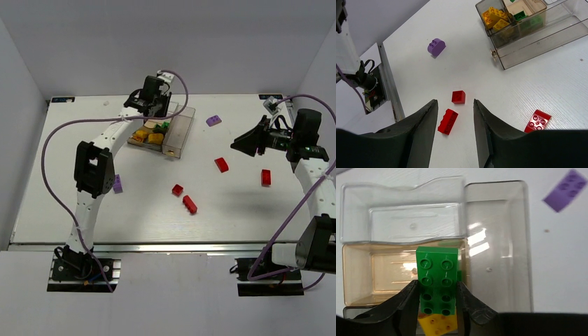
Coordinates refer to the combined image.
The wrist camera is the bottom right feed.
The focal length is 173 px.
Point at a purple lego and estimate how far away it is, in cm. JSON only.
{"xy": [566, 189], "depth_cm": 25.6}
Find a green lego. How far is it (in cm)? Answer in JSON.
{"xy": [436, 269], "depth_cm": 13.1}
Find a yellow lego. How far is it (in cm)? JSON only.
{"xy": [436, 326], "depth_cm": 23.4}
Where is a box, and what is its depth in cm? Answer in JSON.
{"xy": [500, 282], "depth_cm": 27.5}
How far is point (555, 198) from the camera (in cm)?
26.4
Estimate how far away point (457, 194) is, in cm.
27.8
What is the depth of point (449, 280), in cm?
13.5
